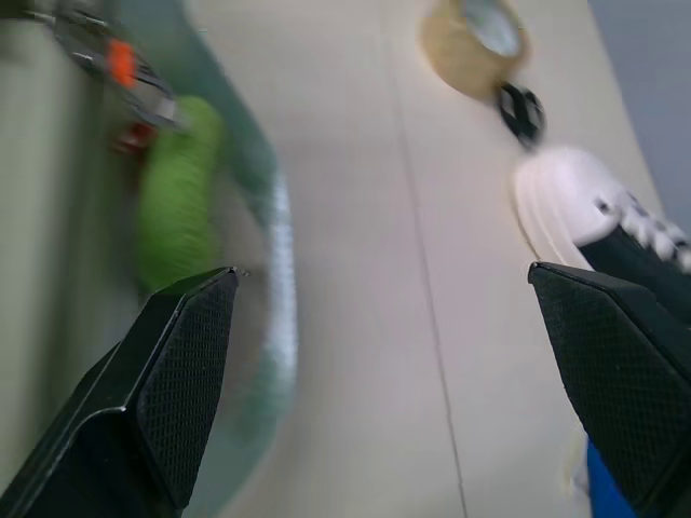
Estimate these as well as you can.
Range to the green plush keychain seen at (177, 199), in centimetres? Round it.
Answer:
In this image, the depth of the green plush keychain seen at (177, 199) is roughly 15 centimetres.
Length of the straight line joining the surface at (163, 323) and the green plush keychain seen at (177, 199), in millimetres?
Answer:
distance from the surface at (163, 323) to the green plush keychain seen at (177, 199) is roughly 95 millimetres
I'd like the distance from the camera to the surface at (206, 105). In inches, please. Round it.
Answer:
The surface at (206, 105) sits 6 inches from the camera.
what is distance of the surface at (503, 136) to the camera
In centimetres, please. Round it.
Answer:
Along the camera's viewing axis, the surface at (503, 136) is 43 centimetres out.
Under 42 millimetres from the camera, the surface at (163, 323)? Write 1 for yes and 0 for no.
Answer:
0
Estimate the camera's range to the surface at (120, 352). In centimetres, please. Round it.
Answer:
From where the picture was taken, the surface at (120, 352) is about 6 centimetres away.
